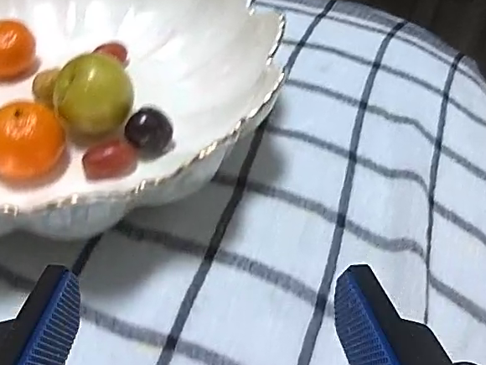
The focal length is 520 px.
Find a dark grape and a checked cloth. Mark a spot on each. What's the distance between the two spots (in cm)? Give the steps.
Dark grape: at (149, 129), depth ≈ 28.8 cm
Checked cloth: at (410, 161), depth ≈ 30.4 cm
Gap across the image ≈ 15.9 cm
Depth gap = 30.4 - 28.8 = 1.6 cm
Distance = √(gap across the image² + depth gap²) = √(15.9² + 1.6²) = 16.0 cm
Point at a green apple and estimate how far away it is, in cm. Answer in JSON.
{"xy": [92, 91], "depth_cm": 28.2}
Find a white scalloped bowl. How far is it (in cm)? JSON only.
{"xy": [199, 9], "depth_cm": 36.7}
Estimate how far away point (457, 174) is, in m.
0.297
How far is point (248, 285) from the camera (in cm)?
24.1
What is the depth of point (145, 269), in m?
0.248
